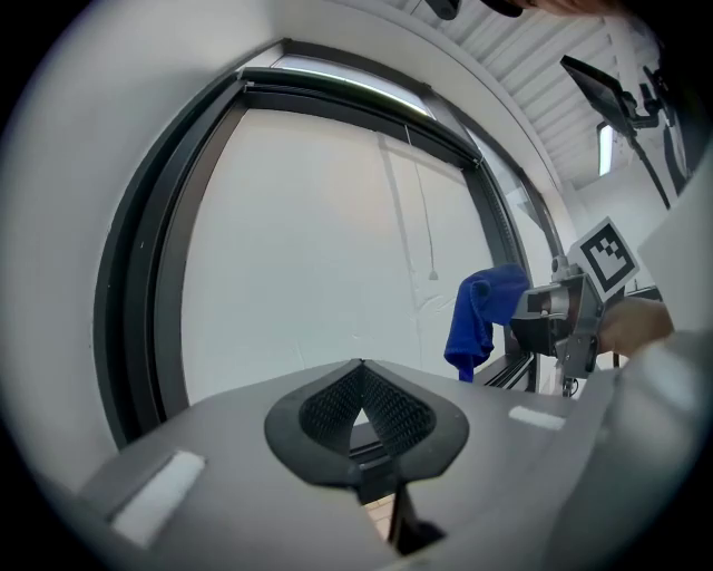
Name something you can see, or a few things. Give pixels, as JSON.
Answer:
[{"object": "cloth", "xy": [480, 317]}]

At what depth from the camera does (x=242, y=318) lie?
0.697ft

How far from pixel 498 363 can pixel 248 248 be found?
2.219ft

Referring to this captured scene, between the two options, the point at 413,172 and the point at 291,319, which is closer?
the point at 291,319

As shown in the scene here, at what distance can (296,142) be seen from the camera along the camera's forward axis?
31.5 centimetres

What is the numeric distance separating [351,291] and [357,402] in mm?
199

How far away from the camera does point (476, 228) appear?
1.657 ft

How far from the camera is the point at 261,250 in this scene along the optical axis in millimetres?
243

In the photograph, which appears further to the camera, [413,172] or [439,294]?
[413,172]

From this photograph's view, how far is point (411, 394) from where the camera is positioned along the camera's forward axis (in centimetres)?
6.6

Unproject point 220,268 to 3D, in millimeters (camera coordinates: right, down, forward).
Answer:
(-209, -19, 213)

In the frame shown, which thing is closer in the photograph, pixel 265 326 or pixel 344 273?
pixel 265 326

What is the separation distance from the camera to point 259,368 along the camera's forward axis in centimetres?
20.5

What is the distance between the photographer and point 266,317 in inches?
8.91

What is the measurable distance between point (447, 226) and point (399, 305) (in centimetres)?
29.2

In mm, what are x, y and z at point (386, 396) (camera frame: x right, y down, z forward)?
(15, 63, 80)

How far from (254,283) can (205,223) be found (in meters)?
0.14

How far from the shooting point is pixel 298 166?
0.30 m
